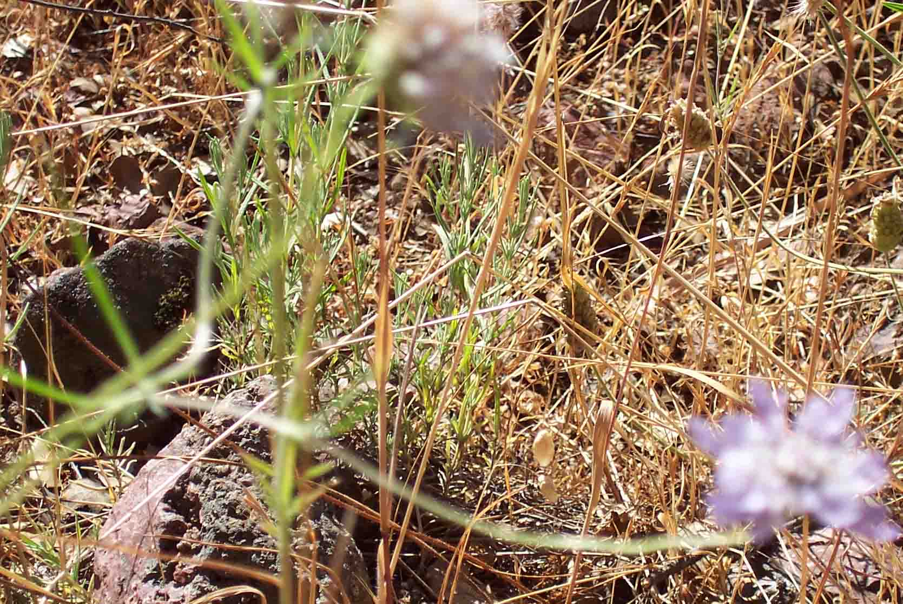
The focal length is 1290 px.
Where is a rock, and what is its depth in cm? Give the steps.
Position in the image: (134, 297)
Endpoints: (13, 366), (198, 254)
Size in the image = √((198 - 13)² + (366 - 254)²) = 216 px
Actual size ≈ 14.0 cm
Distance from the camera = focal length × actual size / size in the image = 1290 × 14.0 / 216 = 83.6 cm
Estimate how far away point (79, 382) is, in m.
0.829
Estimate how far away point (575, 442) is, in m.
0.779
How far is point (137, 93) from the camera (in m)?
1.005
